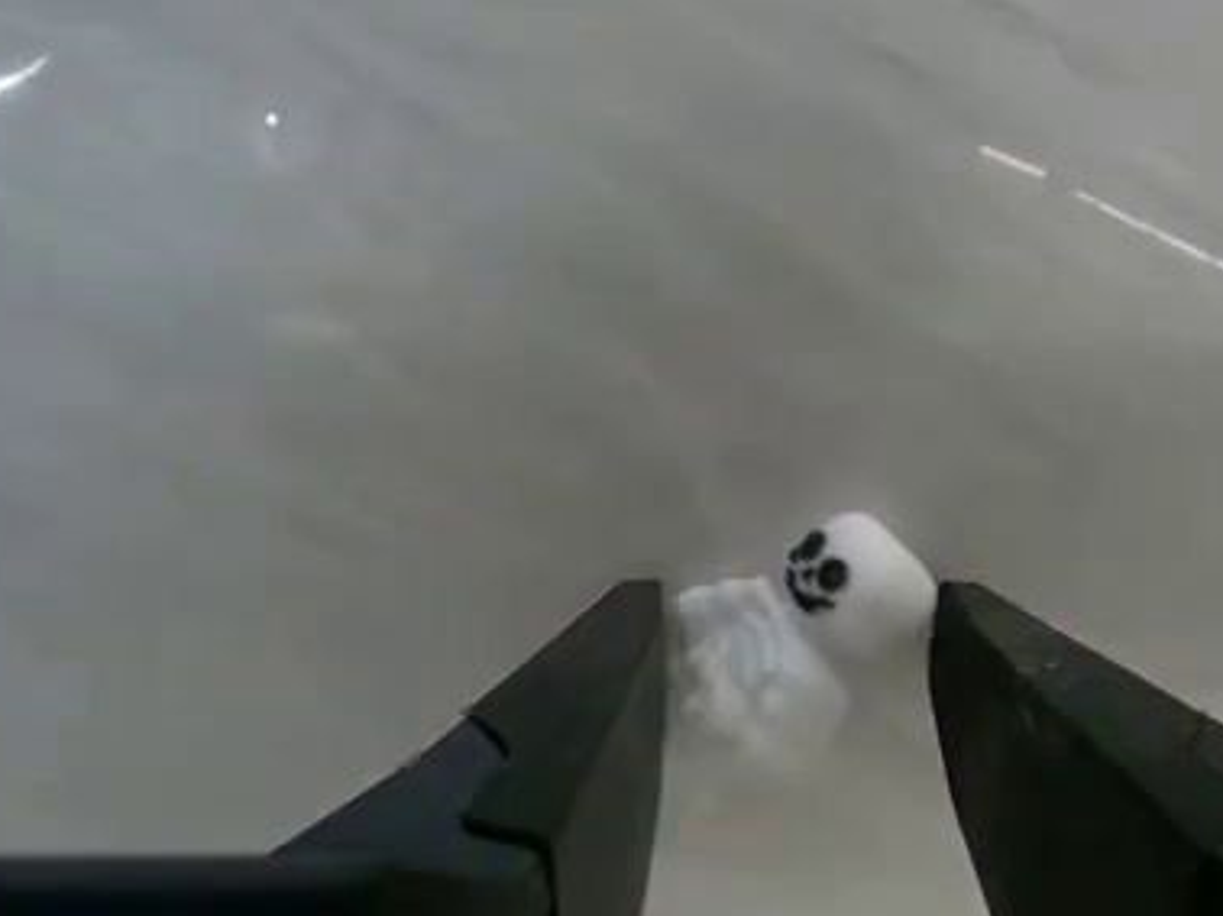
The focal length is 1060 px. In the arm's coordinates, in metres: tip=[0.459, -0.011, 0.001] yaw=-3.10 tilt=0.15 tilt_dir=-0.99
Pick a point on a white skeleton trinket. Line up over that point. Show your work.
White skeleton trinket: pixel (800, 629)
Going straight down, the gripper lands at: (827, 647)
Error right in the image ~ -0.002 m
Error up in the image ~ 0.002 m
Image right, in the arm's axes = (cos(yaw), sin(yaw)) = (cos(-3.10), sin(-3.10)) = (-0.999, -0.042)
Image up, in the arm's axes = (-sin(yaw), cos(yaw)) = (0.042, -0.999)
Move = error right * image right + error up * image up = -0.002 * (-0.999, -0.042) + 0.002 * (0.042, -0.999) = (0.002, -0.002) m
Goal = tip + move = (0.459, -0.011) + (0.002, -0.002) = (0.461, -0.013) m
Length of the move = sqrt(0.002**2 + (-0.002)**2) = 0.003 m
Lined up already (within 0.02 m)? 0.003 < 0.02, so yes
